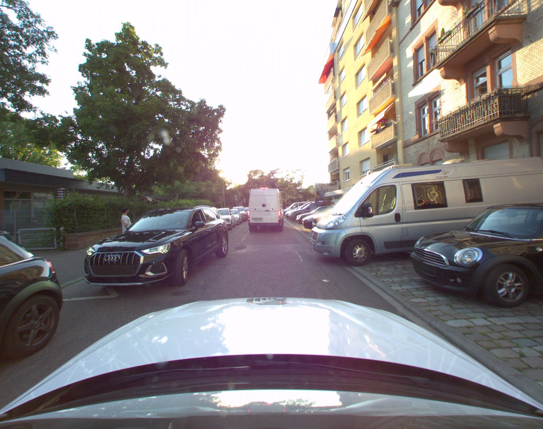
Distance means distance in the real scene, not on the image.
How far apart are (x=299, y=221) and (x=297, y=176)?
48.7 meters

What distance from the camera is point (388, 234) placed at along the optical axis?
20.7 feet

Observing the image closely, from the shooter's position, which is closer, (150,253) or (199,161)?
(150,253)

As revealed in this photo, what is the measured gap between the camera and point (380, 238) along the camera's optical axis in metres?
6.32

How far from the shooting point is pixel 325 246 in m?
6.45

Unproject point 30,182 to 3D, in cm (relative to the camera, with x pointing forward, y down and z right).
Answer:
(1411, -189, -1428)

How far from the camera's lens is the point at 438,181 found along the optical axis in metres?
6.37

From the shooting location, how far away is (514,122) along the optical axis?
344 inches

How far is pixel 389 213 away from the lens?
6333 millimetres

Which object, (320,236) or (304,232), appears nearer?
(320,236)

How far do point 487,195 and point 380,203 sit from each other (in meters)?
2.44

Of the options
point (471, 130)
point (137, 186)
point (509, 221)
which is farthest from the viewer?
point (137, 186)

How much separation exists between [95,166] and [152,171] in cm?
314

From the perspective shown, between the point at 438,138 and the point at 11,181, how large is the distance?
75.5 ft

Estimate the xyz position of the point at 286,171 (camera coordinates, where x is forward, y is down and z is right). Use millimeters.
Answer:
(67438, -11800, 4037)

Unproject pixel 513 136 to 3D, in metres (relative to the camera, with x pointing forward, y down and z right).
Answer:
(8.92, -2.73, 8.48)

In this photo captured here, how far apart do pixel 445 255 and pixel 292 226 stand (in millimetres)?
15256

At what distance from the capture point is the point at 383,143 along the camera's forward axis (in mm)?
18200

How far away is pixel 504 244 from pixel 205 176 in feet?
172

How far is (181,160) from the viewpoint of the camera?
18.1m

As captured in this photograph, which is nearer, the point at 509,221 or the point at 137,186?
the point at 509,221

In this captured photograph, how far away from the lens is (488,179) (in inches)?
251

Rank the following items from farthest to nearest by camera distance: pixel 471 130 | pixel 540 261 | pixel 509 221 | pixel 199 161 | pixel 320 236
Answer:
pixel 199 161 → pixel 471 130 → pixel 320 236 → pixel 509 221 → pixel 540 261
